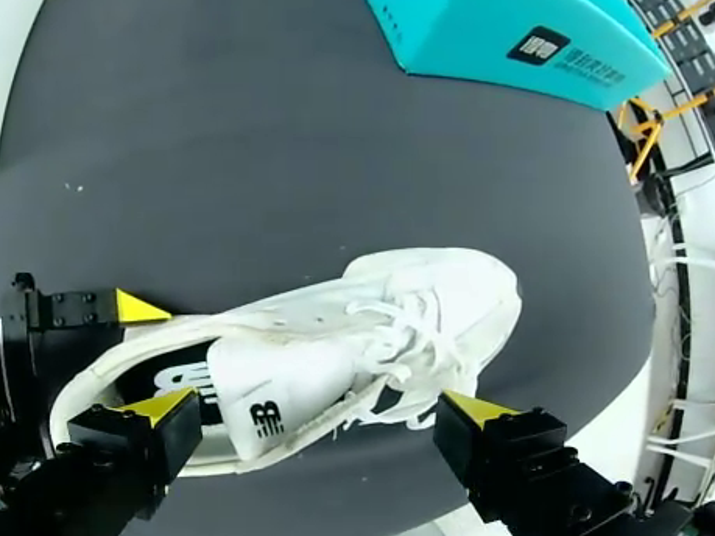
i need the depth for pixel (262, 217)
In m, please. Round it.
0.22
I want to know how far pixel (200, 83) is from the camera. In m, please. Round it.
0.22
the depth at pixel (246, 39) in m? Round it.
0.23
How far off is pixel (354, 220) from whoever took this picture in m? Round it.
0.24
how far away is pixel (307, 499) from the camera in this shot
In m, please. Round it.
0.21
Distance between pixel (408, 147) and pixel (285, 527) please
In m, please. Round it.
0.33
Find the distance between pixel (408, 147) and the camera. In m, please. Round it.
0.26
